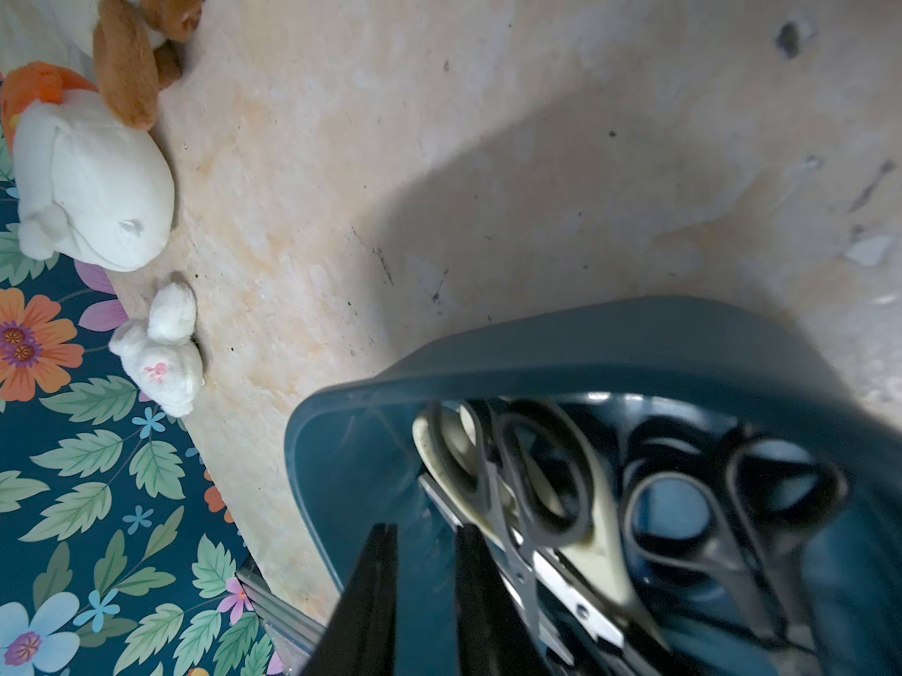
- Give the distance from the end effector fingertips to the black scissors at pixel (746, 547).
[A] 4 inches
[B] 2 inches
[C] 7 inches
[D] 5 inches
- A
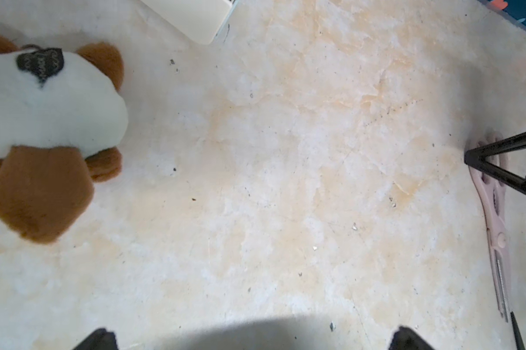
- Give the distance from the end effector fingertips to the brown-and-white dog plush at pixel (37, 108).
[A] 3 inches
[B] 11 inches
[C] 5 inches
- C
